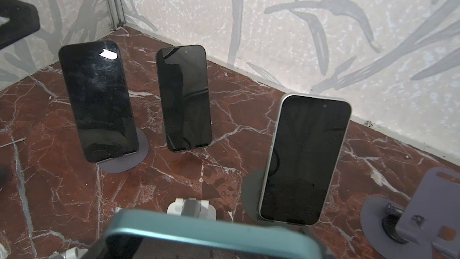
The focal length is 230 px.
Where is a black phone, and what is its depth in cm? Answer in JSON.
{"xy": [181, 62], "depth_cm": 32.2}
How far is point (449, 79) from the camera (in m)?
0.360
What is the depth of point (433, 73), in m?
0.367
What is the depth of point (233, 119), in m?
0.428
